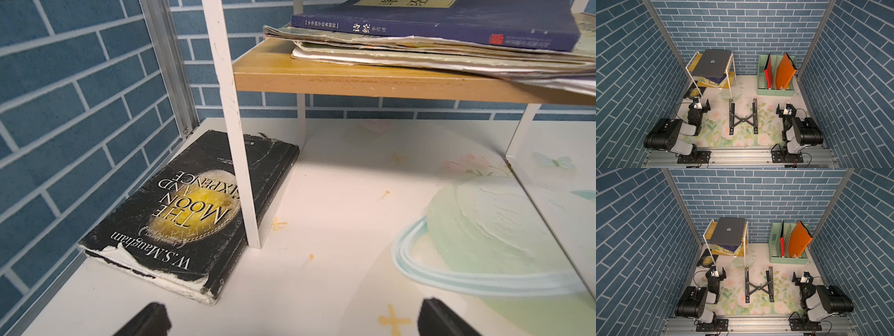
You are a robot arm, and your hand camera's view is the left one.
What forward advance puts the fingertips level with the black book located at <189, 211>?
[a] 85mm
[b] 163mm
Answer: [b] 163mm
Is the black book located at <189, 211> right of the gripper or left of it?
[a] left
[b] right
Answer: [a] left
